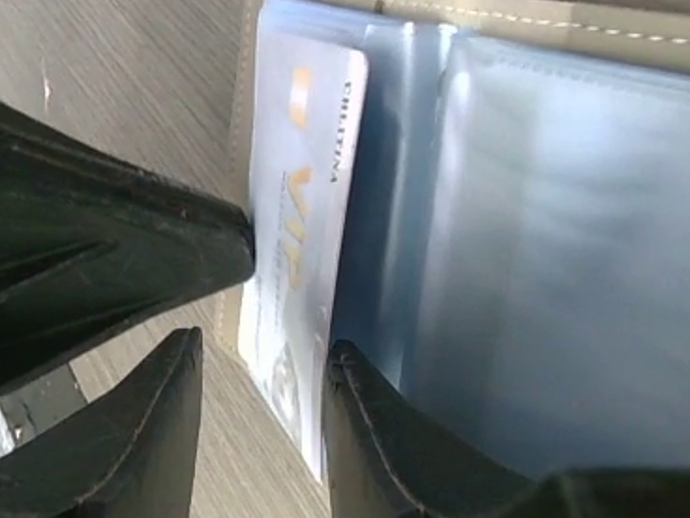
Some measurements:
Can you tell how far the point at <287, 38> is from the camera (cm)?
15.3 centimetres
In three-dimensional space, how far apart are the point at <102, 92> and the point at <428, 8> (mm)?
155 millimetres
